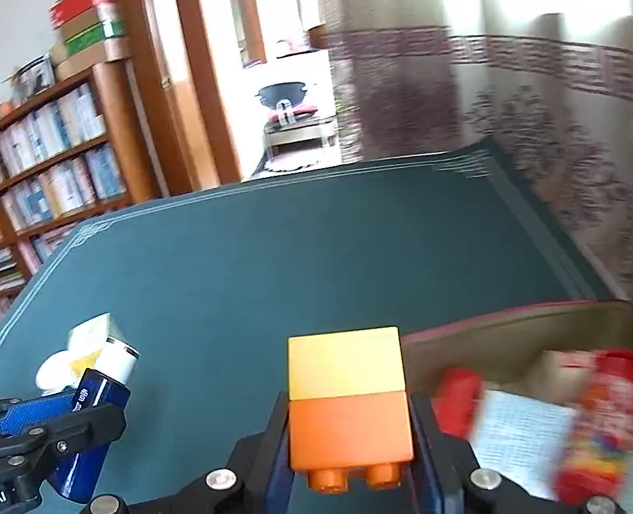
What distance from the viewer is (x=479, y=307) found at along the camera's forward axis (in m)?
0.31

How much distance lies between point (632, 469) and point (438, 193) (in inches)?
16.26

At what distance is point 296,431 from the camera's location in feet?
0.31

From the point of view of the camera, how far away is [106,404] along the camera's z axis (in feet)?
0.50

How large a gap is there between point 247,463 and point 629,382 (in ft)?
0.62

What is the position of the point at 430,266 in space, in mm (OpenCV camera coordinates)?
(110, 8, 372)

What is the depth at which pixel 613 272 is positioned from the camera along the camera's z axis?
30.0 centimetres

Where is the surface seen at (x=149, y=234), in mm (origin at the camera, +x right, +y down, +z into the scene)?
(-253, -38, 563)

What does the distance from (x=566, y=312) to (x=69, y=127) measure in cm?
162.2

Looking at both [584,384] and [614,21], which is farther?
[614,21]

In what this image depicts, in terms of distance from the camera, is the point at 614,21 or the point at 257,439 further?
the point at 614,21

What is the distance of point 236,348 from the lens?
32.9 centimetres

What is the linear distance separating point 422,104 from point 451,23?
0.15 meters

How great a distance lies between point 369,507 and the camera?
0.19m

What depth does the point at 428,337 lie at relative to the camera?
8.74 inches

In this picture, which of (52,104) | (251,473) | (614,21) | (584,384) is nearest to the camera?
(251,473)

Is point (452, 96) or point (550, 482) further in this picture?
point (452, 96)

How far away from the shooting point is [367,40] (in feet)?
1.76

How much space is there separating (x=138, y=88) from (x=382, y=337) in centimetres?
157.0

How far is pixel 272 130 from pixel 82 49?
224.4 cm

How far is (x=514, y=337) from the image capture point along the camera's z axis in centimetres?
23.0

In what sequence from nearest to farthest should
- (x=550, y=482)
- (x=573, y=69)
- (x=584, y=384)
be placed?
(x=550, y=482)
(x=584, y=384)
(x=573, y=69)

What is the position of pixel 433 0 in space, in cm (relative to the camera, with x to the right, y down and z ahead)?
(16.8, -40.5, 50.3)
